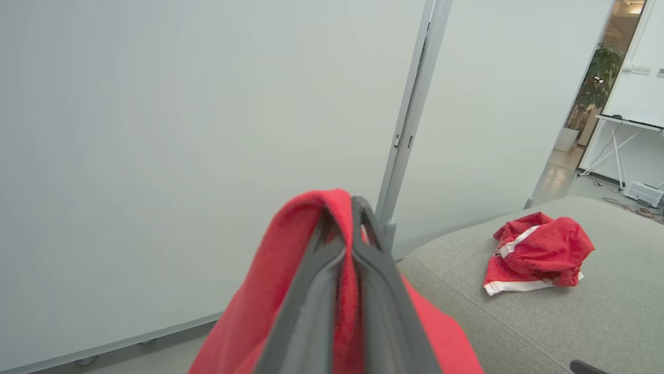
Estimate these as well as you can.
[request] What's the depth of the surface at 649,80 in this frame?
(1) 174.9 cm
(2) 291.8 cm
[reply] 2
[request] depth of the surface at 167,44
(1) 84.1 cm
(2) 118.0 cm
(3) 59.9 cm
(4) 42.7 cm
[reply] 4
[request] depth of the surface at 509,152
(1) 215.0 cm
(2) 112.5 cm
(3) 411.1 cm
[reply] 2
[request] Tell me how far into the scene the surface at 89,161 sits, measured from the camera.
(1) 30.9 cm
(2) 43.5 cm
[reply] 2
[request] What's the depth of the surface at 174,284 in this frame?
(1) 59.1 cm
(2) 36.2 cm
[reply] 1
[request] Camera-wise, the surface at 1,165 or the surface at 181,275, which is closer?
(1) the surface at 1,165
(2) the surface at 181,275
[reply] 1
